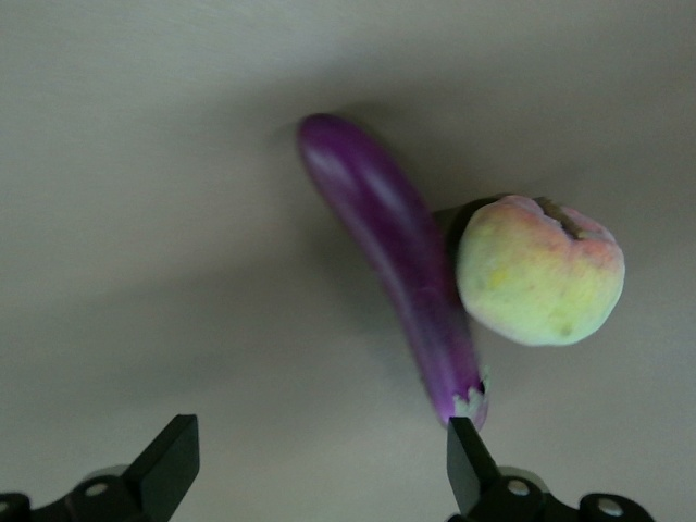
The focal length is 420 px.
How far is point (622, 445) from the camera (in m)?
0.348
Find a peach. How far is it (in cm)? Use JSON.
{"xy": [541, 272], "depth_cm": 18.9}
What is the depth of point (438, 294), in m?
0.225
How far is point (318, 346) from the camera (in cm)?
27.3
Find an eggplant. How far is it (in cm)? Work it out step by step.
Position in the image: (392, 256)
Edge pixels: (380, 279), (444, 245)
Size in pixels = √((444 - 380)² + (279 - 245)²) = 72 px
Actual size ≈ 3.8 cm
Distance from the camera = focal length × actual size / size in pixels = 420 × 3.8 / 72 = 22.2 cm
